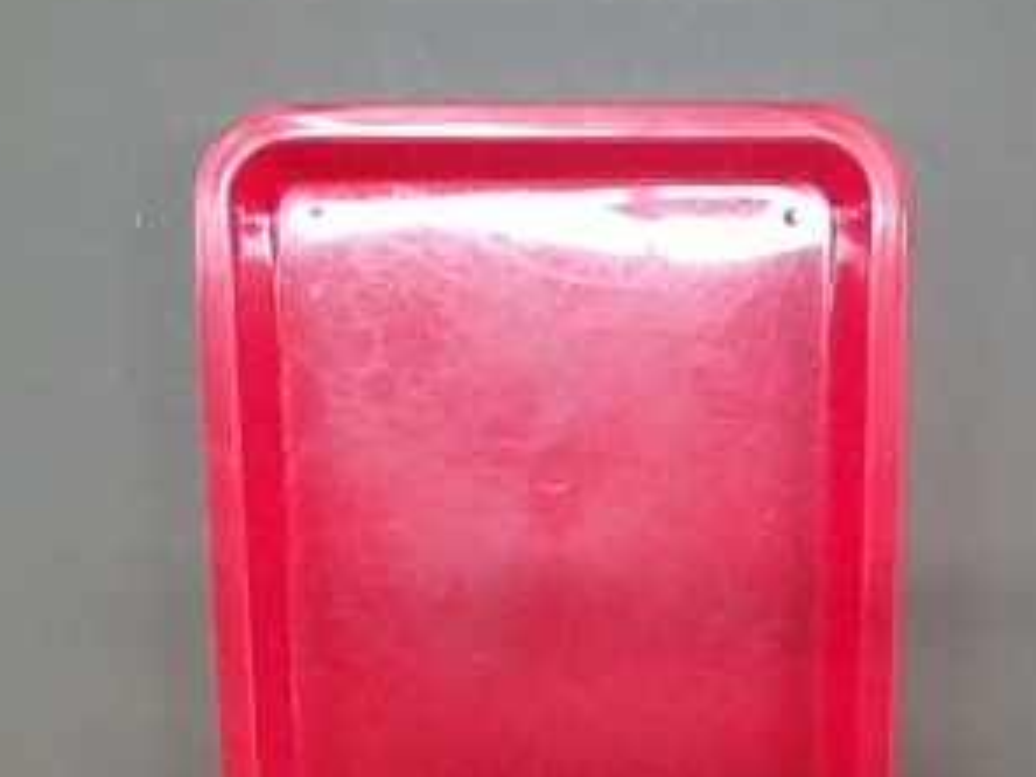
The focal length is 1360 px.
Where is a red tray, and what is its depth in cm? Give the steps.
Pixel: (239, 533)
Opposite edges: (211, 533), (897, 533)
Span in pixels = 897 - 211 = 686 px
Physical span ≈ 26.2 cm
Depth = focal length · physical span / span in pixels = 1360 · 26.2 / 686 = 51.9 cm
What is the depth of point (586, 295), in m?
0.532
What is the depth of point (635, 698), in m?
0.558
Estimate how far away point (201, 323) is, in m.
0.505
